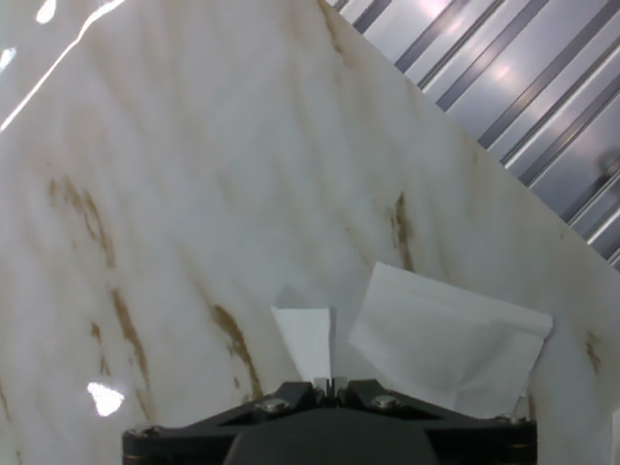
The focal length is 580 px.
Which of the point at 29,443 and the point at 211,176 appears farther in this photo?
the point at 29,443

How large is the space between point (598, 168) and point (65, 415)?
42.5 cm

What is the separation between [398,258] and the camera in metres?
0.415

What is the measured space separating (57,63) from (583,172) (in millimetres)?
378

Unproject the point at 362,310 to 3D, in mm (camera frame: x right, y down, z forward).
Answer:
(38, 56, 420)

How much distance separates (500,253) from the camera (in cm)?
40.9

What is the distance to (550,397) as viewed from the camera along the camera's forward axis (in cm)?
41.5

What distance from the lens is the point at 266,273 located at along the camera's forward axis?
0.424 meters

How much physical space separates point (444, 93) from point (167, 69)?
0.196 m

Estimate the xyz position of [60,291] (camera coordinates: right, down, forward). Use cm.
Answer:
(-18.1, 4.3, 43.7)

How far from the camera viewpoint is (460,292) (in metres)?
0.411

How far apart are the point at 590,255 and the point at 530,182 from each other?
6.7 cm

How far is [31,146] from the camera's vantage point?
43.0 centimetres

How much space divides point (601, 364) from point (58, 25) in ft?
1.488

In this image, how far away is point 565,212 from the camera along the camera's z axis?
0.405 metres

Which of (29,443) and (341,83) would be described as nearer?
(341,83)

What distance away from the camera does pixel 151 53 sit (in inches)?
16.45

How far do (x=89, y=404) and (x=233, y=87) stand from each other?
0.255m

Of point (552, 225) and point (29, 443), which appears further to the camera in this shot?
point (29, 443)

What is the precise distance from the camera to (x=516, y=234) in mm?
407

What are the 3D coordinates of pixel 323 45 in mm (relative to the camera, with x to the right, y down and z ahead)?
(10, -131, 408)
